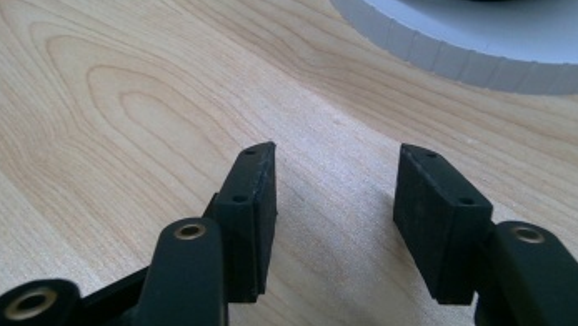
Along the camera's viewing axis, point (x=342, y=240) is 10.6 cm out.
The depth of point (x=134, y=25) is 15.9 cm.
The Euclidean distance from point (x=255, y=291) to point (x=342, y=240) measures 3.9 cm.
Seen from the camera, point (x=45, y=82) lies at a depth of 14.5 cm.
